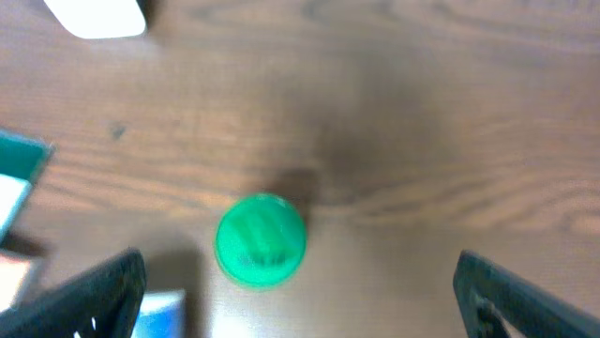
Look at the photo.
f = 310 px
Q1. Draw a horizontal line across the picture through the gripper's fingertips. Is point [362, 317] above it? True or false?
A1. false

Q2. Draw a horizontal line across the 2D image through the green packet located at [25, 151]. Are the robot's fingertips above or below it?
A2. below

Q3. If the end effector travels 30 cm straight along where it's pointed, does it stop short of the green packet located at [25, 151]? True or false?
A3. false

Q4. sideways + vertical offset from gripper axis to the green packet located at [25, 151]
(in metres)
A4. 0.278 m to the left and 0.041 m down

